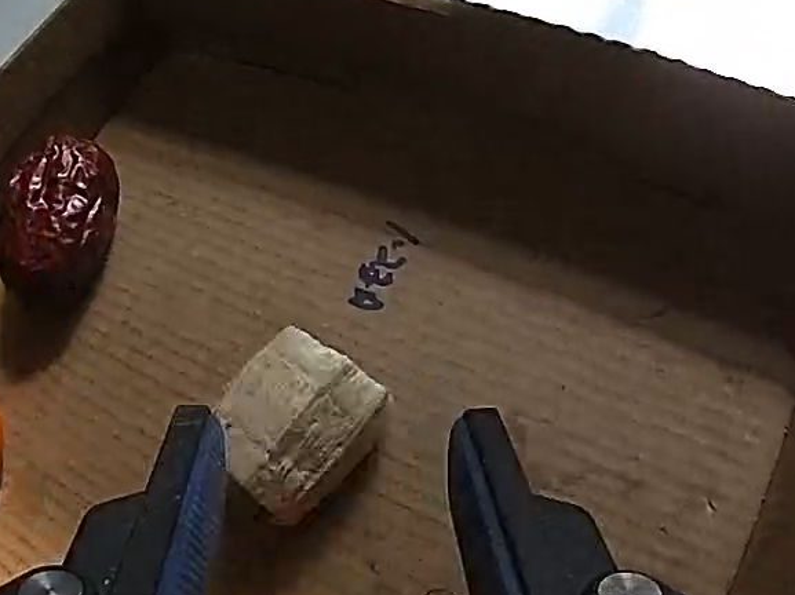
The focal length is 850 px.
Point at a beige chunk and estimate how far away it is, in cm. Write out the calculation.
Position in the image: (299, 412)
Opposite edges: (240, 370), (349, 472)
Span in pixels = √((349 - 240)² + (472 - 370)²) = 149 px
Actual span ≈ 2.8 cm
Depth = focal length × actual span / span in pixels = 850 × 2.8 / 149 = 16.0 cm
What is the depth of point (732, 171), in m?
0.164
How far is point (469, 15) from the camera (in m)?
0.177
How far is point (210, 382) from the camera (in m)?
0.179
